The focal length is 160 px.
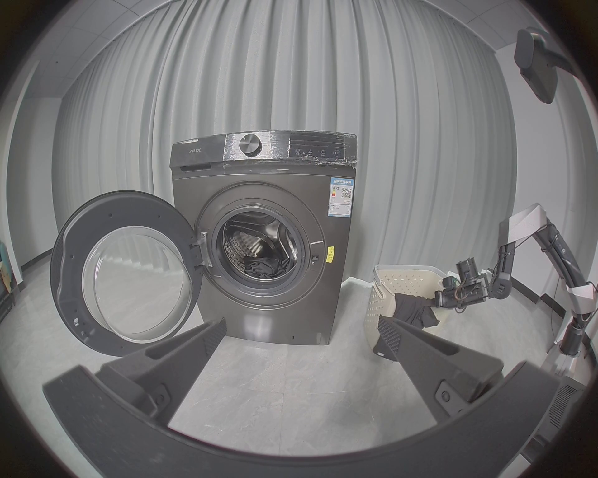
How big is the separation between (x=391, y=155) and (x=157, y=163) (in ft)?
5.199

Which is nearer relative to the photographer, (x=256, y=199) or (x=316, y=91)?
(x=256, y=199)

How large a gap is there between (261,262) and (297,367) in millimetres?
483

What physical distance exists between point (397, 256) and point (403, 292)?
0.401 m

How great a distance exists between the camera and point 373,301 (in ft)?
2.195

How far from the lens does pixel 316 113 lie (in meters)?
0.797

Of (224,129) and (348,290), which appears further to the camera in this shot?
(348,290)

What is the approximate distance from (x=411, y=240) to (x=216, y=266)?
1.237m

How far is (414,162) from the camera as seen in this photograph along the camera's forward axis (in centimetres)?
84.6

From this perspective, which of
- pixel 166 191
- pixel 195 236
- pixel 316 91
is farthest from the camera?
pixel 166 191

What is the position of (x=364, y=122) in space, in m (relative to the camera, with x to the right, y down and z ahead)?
(0.401, -0.714, 0.816)

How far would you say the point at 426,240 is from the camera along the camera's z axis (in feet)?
3.410

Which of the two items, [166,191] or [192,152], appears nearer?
[192,152]

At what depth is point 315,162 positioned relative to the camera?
1.335ft

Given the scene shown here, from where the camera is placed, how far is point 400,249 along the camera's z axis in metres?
1.052

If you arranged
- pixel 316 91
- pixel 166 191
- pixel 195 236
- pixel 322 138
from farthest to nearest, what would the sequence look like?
pixel 166 191, pixel 316 91, pixel 195 236, pixel 322 138

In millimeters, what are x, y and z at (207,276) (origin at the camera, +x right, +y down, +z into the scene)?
(-351, 148, 561)

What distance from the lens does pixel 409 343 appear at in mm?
63

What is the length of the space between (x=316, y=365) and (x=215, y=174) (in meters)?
0.814

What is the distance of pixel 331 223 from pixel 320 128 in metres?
0.675

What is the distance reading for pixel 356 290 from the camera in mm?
1083

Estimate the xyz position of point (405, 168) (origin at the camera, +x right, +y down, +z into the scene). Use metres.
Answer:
(0.689, -0.457, 0.884)

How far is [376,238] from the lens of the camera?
1.054 meters
